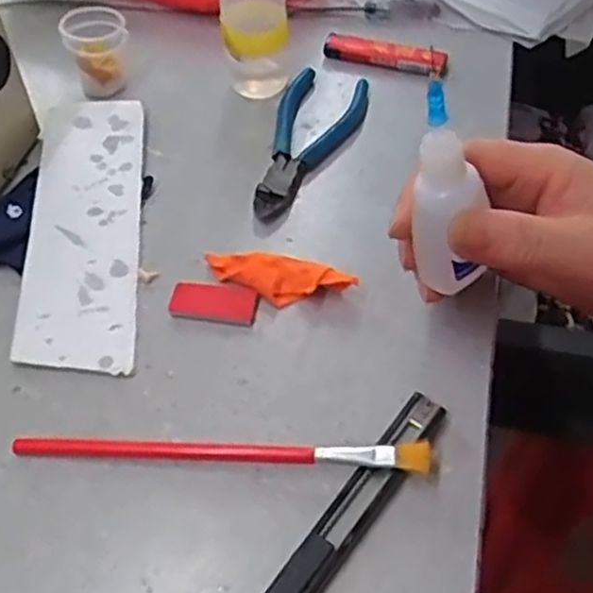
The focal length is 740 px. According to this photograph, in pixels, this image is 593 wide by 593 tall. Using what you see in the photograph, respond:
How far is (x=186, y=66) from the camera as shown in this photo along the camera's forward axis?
0.480 metres

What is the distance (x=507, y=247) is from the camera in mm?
275

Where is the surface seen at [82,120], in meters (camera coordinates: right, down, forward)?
(-0.126, -0.104, 0.429)

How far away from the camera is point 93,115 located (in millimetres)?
432

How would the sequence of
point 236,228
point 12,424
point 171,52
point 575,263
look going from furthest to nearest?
point 171,52
point 236,228
point 12,424
point 575,263

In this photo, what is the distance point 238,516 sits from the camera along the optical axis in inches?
11.43

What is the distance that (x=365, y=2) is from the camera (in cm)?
50.8

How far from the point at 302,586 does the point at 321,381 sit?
0.091 metres

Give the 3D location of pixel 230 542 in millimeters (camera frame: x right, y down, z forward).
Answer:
(-25, 92, 285)

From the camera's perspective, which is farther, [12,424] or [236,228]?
[236,228]

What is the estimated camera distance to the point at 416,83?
46.0 centimetres

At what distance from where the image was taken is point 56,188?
395 millimetres

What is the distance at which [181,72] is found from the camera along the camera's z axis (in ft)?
1.569

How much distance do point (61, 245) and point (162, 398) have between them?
10.5cm

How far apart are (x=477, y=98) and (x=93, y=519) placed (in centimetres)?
34.4

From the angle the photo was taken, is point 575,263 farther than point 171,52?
No

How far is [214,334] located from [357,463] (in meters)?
0.093

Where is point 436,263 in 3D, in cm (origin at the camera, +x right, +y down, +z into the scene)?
(5.6, -1.3, 29.2)

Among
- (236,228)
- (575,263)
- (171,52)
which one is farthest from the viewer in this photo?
(171,52)

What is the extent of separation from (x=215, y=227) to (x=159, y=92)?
0.130 meters

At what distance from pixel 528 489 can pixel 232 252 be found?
1.498 feet

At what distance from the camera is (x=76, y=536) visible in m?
0.290
